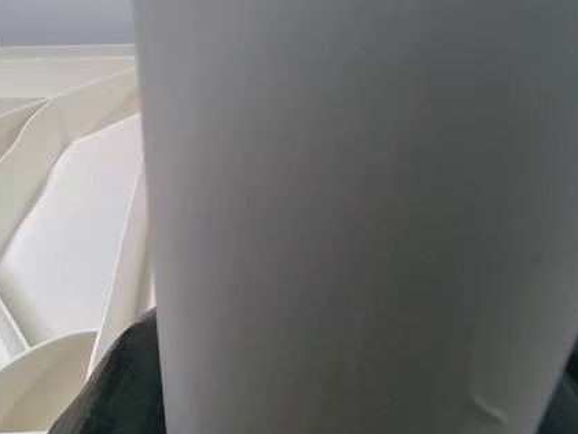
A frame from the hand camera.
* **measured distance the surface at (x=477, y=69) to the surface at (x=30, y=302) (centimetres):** 19.5
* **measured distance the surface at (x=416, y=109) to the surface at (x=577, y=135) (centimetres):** 1.4
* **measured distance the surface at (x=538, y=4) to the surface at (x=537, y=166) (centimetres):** 1.3
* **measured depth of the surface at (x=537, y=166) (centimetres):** 4.8
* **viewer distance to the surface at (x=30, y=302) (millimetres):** 199
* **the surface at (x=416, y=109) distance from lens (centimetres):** 4.6
